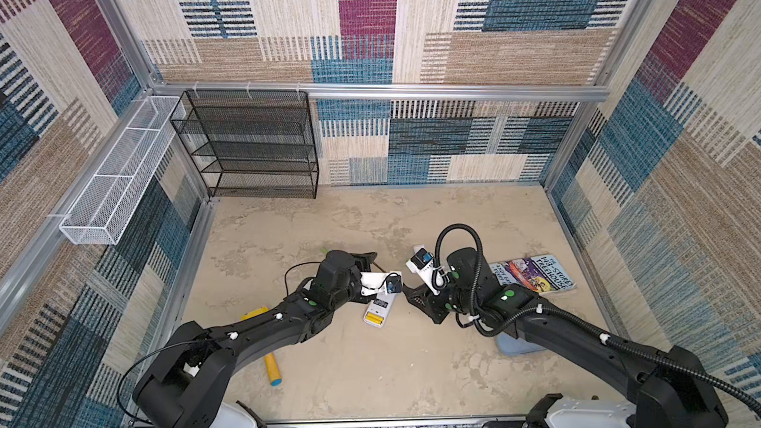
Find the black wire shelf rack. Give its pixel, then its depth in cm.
(242, 144), 113.0 cm
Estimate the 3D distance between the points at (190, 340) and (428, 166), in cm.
94.8
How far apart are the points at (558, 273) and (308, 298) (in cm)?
71.5
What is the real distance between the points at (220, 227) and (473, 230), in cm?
81.7
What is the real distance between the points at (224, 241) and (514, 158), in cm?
97.8
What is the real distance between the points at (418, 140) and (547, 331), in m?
0.746
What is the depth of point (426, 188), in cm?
126.7
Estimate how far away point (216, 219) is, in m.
1.163
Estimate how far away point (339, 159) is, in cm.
119.1
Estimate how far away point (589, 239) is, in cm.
106.9
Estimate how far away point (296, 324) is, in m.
0.592
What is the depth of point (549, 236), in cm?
112.5
